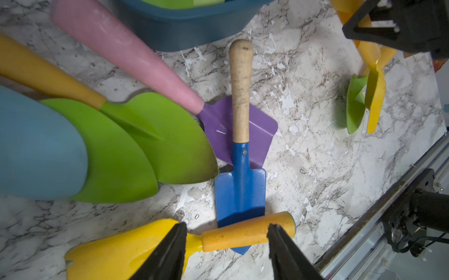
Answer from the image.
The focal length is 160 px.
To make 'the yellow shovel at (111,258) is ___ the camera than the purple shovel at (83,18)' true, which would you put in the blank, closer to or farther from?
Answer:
farther from
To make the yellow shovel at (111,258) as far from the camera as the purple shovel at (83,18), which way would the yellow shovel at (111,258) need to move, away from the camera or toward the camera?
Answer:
toward the camera
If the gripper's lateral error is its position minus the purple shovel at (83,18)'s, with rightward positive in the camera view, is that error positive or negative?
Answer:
positive
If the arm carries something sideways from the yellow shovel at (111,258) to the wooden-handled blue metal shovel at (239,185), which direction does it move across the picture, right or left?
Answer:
right
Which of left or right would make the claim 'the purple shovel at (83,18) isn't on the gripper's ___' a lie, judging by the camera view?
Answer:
left
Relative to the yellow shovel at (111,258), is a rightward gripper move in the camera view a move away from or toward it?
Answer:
away from
